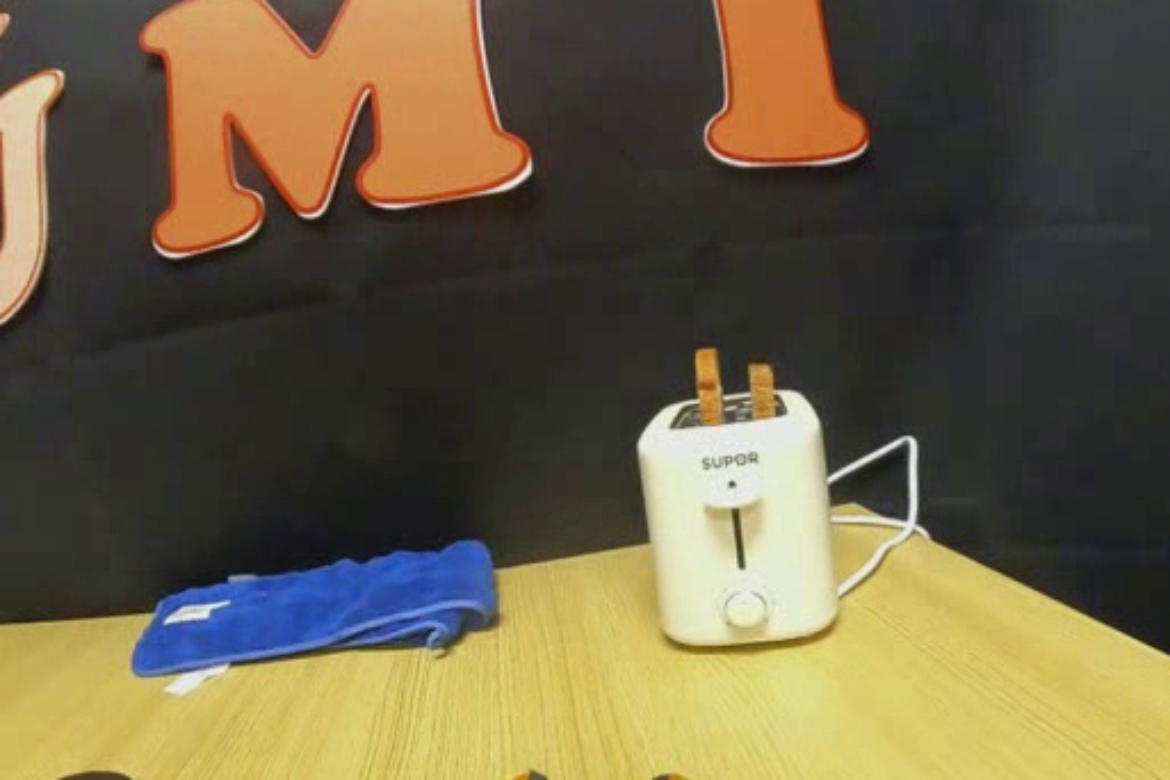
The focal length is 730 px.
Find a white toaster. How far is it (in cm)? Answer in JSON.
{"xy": [730, 473], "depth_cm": 41.5}
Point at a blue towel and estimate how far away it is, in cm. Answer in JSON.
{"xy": [416, 594], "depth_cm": 55.1}
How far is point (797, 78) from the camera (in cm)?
56.3
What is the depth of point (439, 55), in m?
0.553
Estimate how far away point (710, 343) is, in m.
0.630
